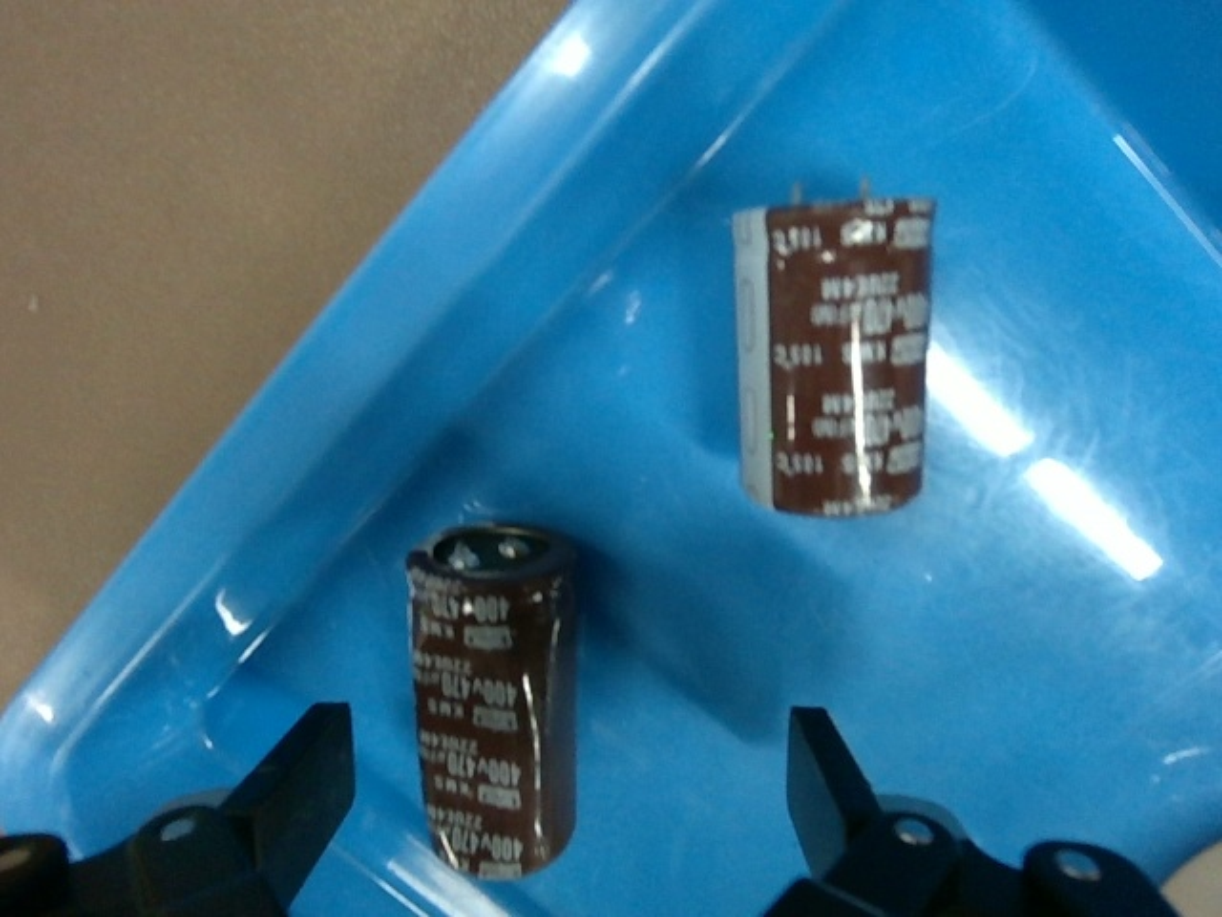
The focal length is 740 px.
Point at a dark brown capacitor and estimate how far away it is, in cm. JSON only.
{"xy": [493, 616], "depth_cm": 12.0}
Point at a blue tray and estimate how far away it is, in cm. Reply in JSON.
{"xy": [1007, 639], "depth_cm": 14.6}
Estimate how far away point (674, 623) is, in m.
0.150
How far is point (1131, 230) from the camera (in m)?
0.123
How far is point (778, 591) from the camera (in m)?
0.146
